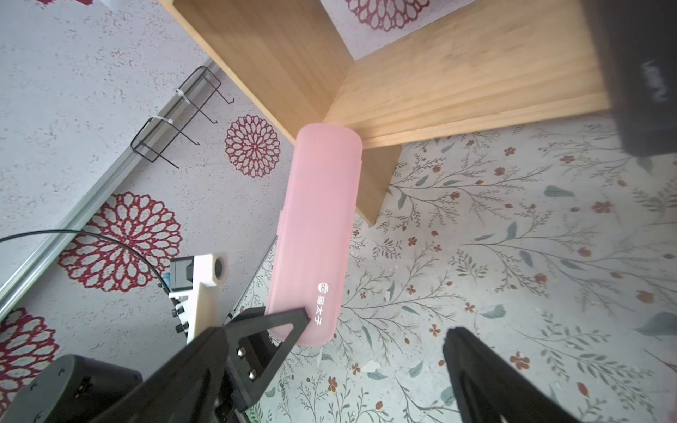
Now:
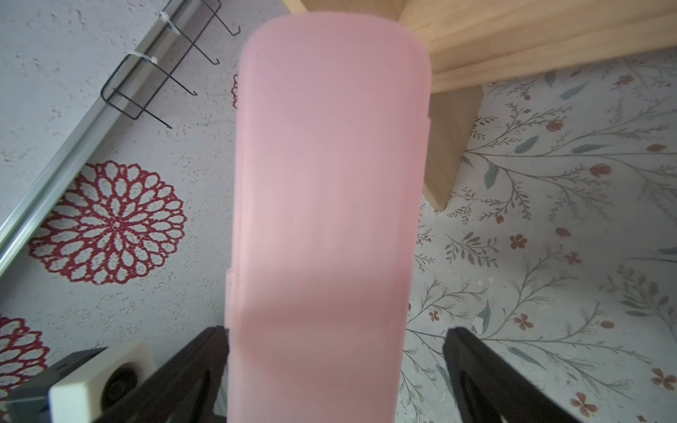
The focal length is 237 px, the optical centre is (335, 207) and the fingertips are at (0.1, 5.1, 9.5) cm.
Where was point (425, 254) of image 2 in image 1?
[361, 255]
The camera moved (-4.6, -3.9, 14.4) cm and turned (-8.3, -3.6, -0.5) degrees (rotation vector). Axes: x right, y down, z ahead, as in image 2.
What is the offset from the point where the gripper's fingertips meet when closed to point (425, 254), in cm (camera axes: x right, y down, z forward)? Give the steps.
In image 1: (361, 255)
Lens distortion: small
With the camera's turn undone = (361, 255) rotated by (8.3, 3.6, 0.5) degrees = (375, 221)
Disparity in x = 375 - 425 = -50 px
Pixels from centre = 375 - 335 = 40 px
Depth = (focal length · move right - pixels from centre · move ahead) / disparity = (237 · (-4.6) - 40 · 14.4) / (-50) = (-1090.2 - 576) / (-50) = -1666.2 / (-50) = 33.3 cm
Right of the camera ≈ 12.7 cm
Down from the camera ≈ 6.2 cm
From the fingertips = (right, down, depth) - fingertips = (12.7, 6.2, 33.3) - (0.1, 5.1, 9.5) = (12.6, 1.1, 23.8) cm
Is that point where the fingertips would close? no
